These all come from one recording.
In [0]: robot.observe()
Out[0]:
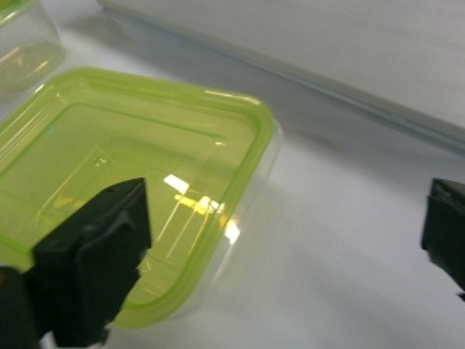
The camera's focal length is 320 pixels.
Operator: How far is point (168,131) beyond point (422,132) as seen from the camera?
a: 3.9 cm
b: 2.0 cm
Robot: a
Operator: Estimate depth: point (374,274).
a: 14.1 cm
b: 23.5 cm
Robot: a
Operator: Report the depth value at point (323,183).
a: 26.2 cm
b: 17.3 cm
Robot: b
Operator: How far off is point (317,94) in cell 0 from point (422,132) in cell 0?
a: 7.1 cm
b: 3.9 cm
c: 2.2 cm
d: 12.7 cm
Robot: a
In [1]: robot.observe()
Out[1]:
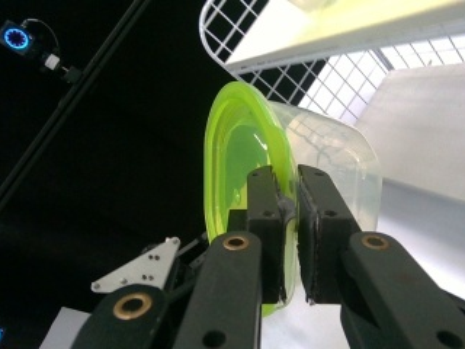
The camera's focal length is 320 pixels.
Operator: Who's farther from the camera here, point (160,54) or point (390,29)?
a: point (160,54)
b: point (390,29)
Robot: a
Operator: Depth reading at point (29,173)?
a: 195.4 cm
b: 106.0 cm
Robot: b
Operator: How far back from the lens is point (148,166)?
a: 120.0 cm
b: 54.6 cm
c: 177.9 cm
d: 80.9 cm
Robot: a
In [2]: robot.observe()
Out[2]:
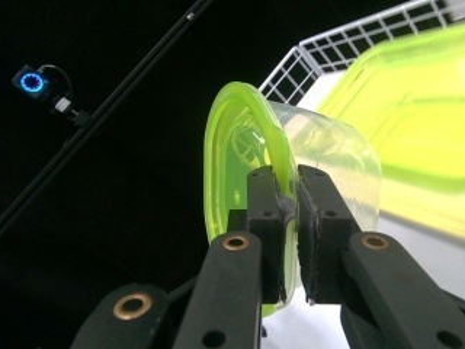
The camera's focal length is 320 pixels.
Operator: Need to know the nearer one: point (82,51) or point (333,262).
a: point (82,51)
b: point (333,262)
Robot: b
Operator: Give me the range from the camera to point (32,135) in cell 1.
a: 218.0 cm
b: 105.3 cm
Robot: b
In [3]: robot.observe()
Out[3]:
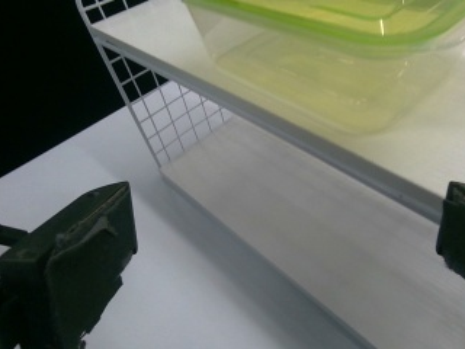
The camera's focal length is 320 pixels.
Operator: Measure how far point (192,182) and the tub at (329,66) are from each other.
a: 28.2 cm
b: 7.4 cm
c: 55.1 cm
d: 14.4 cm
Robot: a
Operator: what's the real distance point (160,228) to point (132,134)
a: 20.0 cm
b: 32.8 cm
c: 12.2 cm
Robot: a
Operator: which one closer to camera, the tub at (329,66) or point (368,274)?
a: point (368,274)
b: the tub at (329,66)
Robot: b
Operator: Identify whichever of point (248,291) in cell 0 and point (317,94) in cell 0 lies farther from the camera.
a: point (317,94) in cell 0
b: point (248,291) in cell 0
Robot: a
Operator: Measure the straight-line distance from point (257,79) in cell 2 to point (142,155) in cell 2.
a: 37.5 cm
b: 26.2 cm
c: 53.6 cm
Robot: c
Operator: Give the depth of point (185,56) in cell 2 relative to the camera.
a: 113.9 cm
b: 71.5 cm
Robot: a
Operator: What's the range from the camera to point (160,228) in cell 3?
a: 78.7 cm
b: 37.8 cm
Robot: b
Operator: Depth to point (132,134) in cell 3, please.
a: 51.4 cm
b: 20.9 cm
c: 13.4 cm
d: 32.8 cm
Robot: a
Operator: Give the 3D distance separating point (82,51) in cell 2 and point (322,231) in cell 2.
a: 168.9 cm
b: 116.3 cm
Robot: b
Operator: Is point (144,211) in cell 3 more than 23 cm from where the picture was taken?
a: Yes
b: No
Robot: a
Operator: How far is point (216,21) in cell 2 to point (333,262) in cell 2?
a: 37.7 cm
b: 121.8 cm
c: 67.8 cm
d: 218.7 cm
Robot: b
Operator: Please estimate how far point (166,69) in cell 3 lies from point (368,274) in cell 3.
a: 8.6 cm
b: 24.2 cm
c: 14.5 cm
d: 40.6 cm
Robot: b
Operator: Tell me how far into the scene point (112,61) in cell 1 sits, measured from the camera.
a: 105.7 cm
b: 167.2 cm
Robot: a
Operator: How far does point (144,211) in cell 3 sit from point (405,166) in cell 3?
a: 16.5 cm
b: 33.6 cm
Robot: b
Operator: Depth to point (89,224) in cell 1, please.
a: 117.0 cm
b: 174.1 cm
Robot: a
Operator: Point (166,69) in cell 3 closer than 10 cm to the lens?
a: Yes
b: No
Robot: b
